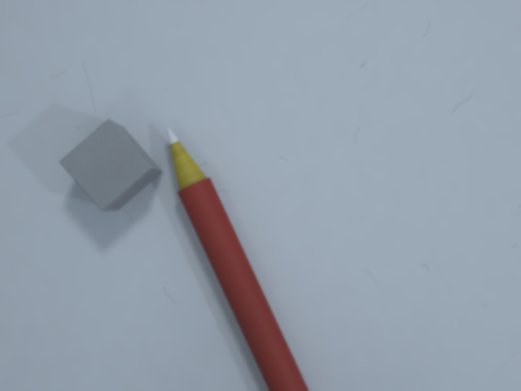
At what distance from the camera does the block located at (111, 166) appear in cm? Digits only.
19.9

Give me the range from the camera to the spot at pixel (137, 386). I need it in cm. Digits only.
22.1

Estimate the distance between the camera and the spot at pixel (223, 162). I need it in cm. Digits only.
22.2

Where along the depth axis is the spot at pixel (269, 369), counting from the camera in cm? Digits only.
20.8

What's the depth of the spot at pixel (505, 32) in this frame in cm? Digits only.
22.3

